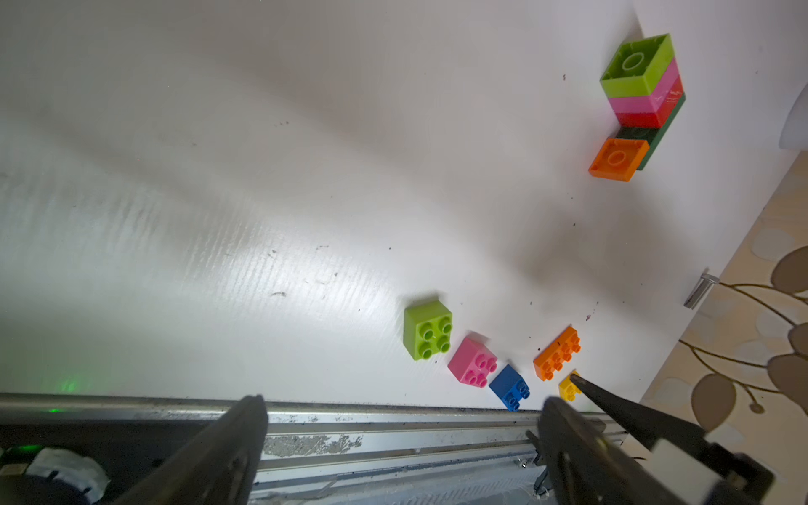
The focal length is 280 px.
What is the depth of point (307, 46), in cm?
13.1
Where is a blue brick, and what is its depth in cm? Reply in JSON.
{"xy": [509, 386], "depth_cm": 28.9}
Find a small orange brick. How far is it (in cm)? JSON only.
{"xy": [621, 155], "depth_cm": 24.0}
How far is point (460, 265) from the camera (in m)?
0.222
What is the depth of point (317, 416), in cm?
20.4
